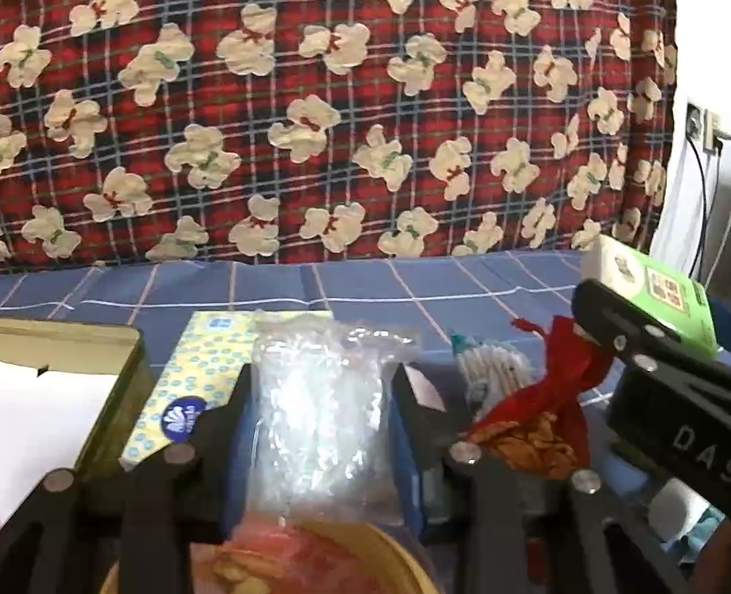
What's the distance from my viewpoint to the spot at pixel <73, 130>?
~30.8 centimetres.
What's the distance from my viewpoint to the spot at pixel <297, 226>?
~45.4 centimetres.
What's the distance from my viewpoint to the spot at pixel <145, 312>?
~33.0 centimetres.
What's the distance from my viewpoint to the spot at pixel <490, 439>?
~16.6 centimetres.
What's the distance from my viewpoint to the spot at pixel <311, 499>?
~9.6 centimetres.
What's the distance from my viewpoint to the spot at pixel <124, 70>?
~29.7 centimetres.
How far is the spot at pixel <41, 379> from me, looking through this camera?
~21.3 centimetres.
